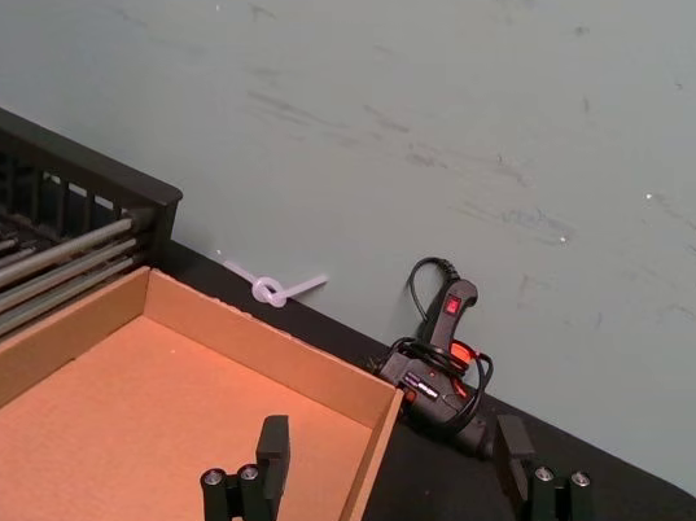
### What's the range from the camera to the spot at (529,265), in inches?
15.0in.

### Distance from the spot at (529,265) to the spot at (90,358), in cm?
Roughly 31.1cm.

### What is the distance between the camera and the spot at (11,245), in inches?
Roughly 15.1in from the viewpoint.

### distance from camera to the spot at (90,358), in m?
0.326m or so.

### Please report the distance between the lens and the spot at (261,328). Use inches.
It's roughly 13.9in from the lens.

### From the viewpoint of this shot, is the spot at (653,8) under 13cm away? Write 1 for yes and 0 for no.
0

